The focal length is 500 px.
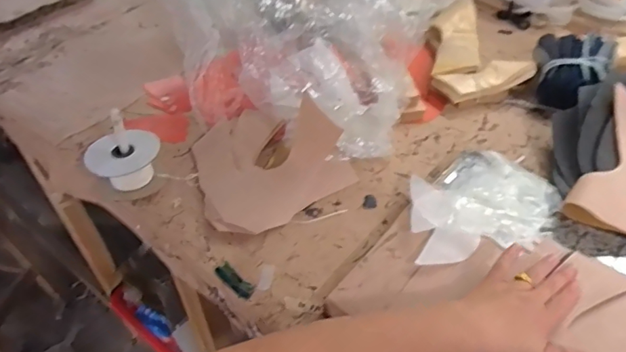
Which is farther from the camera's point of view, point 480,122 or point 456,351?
point 480,122

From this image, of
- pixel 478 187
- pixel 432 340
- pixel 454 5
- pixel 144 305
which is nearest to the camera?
pixel 432 340

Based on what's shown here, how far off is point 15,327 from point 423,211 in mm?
1168

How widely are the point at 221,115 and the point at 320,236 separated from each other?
0.249 m

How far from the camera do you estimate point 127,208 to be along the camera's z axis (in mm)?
638

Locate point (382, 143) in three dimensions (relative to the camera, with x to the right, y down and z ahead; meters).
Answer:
(0.094, -0.044, 0.672)

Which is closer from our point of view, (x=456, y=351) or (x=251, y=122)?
(x=456, y=351)

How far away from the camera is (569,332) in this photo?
1.561ft

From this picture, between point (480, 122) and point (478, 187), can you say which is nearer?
point (478, 187)

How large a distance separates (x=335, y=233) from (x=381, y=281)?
9.3cm

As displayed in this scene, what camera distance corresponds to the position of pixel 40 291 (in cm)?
125.6

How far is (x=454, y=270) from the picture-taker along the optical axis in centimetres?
53.4

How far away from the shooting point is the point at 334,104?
2.023 feet

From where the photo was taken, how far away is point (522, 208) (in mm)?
585

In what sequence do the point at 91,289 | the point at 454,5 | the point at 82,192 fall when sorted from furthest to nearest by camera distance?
the point at 91,289 → the point at 454,5 → the point at 82,192

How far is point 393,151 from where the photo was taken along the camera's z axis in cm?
67.9

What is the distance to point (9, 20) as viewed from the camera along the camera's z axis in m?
0.937

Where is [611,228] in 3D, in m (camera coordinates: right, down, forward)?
(0.330, 0.058, 0.550)

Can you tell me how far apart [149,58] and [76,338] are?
2.622 ft

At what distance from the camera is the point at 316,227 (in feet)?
1.977

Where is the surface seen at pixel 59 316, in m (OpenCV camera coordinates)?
(-0.653, 0.362, 1.281)

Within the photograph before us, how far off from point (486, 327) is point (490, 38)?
617 millimetres

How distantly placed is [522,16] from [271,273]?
66.8 cm
